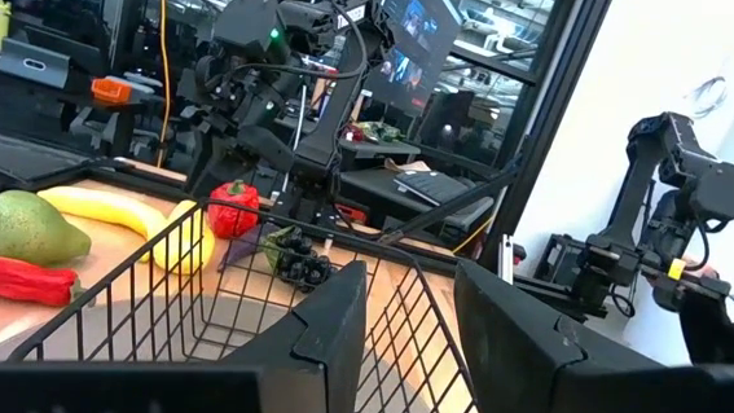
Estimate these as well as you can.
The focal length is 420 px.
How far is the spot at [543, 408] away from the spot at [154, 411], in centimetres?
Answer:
5.2 centimetres
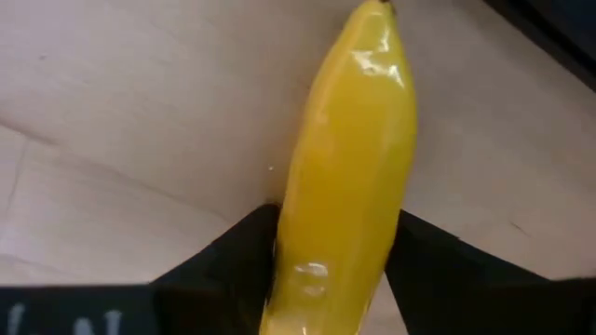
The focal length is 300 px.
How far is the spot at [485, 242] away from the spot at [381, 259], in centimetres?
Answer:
5.7 centimetres
